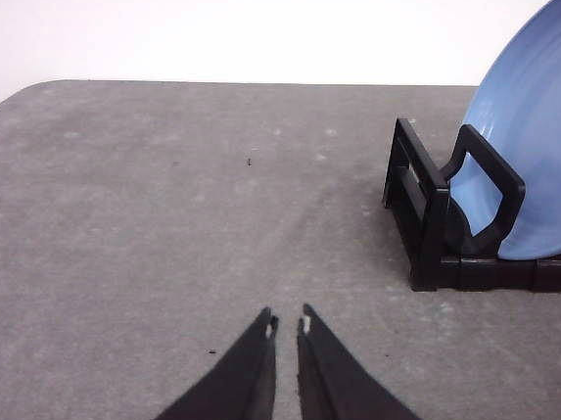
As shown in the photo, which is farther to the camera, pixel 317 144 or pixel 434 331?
pixel 317 144

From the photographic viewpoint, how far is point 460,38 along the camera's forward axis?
2.220 feet

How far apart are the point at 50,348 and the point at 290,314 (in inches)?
5.59

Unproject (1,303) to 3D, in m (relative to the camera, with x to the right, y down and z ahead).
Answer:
(-0.181, 0.061, 0.292)

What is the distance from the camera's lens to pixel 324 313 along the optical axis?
0.934 ft

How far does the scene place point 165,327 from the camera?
0.901ft

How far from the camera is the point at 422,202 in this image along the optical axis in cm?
31.9

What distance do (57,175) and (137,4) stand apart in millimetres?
347

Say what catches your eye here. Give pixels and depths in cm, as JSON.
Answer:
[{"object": "blue plate", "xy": [540, 146], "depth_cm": 33.2}]

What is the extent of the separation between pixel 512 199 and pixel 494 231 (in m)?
0.026

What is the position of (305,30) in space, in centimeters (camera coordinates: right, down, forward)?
(3.9, -27.1, 67.6)

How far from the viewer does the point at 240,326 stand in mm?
275

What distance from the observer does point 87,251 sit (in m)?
0.340

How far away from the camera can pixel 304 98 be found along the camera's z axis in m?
0.656

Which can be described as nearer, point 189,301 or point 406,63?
point 189,301

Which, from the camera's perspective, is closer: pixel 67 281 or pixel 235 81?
pixel 67 281

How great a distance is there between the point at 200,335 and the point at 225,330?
1.5 cm

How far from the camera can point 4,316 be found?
0.282m
